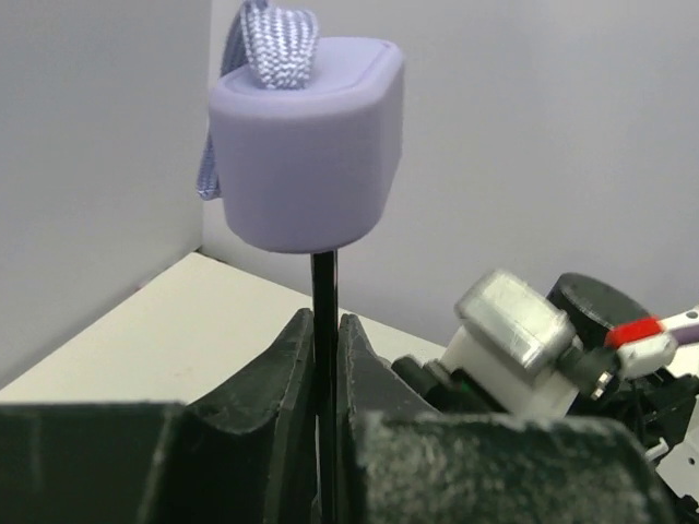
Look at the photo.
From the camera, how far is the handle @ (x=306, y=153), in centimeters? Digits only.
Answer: 8.0
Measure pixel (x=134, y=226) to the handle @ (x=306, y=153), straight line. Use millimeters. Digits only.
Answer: 747
